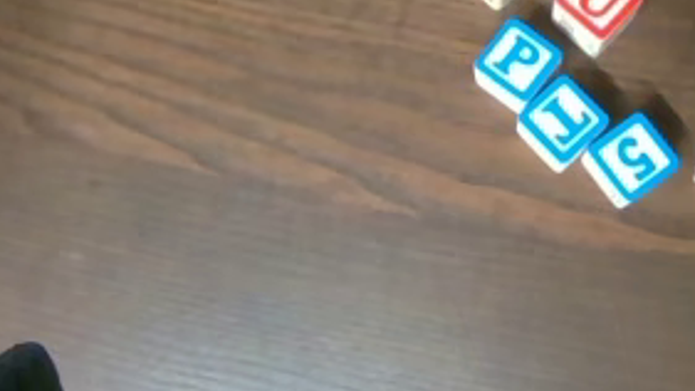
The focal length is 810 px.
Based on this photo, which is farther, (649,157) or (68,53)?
(68,53)

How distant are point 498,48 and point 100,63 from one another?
0.676 ft

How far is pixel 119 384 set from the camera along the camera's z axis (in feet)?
1.33

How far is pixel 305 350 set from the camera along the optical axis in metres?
0.39

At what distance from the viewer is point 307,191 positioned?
39.7 centimetres

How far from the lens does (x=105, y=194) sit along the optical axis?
0.42 metres

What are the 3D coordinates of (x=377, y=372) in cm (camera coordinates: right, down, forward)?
(1.5, 8.0, 38.1)

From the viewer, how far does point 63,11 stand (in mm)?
432

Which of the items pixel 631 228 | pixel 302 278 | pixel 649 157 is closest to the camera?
pixel 649 157

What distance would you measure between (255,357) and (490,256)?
0.391 feet

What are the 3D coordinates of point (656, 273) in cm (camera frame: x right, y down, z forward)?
(14.2, 3.6, 36.1)

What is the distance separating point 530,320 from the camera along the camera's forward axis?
1.213ft

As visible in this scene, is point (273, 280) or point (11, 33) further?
point (11, 33)

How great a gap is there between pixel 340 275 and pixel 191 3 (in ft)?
0.52

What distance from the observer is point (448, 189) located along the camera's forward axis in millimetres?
383

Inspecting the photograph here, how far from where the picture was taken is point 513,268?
374 mm

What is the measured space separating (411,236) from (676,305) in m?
0.12

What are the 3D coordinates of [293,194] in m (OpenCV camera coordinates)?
(-0.025, -0.001, 0.398)

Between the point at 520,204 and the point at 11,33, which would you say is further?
the point at 11,33

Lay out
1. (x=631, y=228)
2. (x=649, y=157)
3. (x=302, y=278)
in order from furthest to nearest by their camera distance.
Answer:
(x=302, y=278)
(x=631, y=228)
(x=649, y=157)

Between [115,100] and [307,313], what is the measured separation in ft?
0.48

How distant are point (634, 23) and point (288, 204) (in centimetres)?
19.0

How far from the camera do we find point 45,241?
16.51 inches
